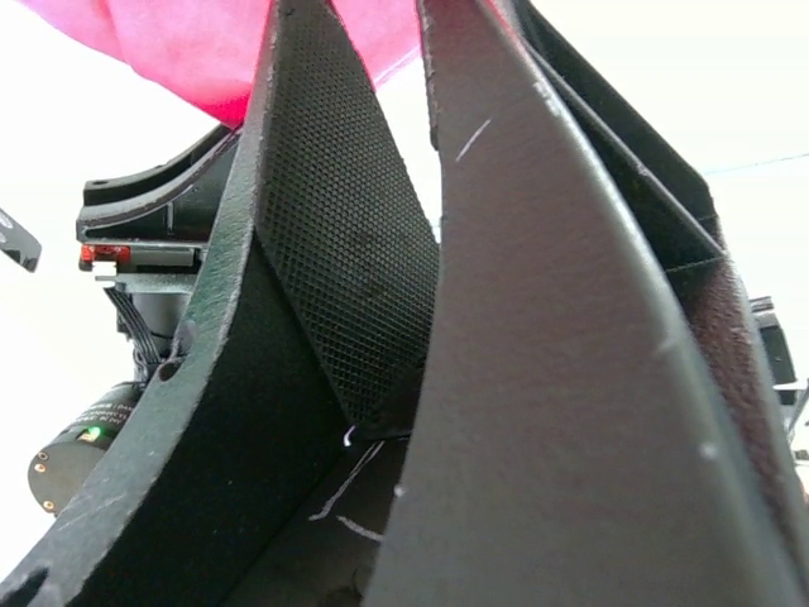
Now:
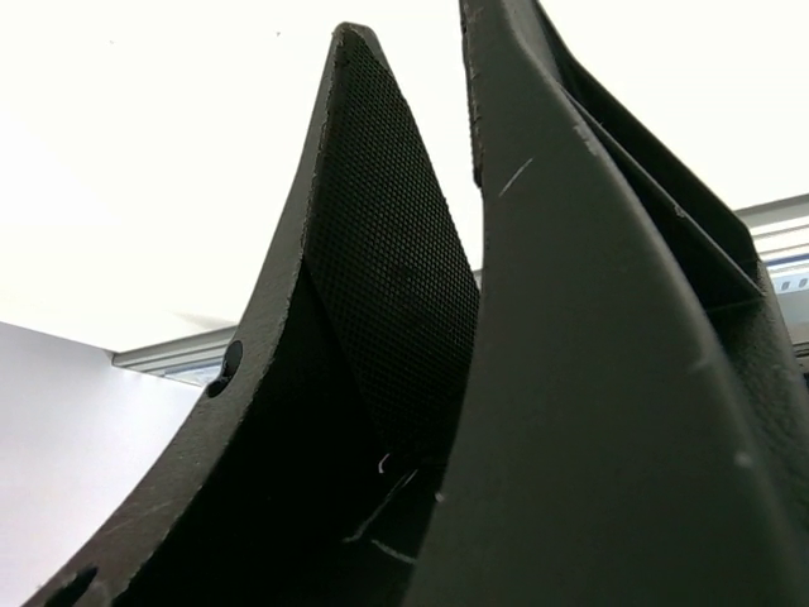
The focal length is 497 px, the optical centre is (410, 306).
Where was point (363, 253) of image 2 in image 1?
moved
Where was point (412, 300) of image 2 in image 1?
moved
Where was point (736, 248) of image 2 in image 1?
on the gripper
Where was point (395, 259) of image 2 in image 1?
moved
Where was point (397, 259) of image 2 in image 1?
moved
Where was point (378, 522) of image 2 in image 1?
on the gripper
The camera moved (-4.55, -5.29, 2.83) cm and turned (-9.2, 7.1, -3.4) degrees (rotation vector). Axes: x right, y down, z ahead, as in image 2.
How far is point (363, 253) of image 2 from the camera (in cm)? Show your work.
Match in image 1: it moved, so can't triangulate
Estimated depth ≈ 8.9 cm
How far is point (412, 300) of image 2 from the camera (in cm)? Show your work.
Match in image 1: it moved, so can't triangulate
Estimated depth ≈ 9.5 cm
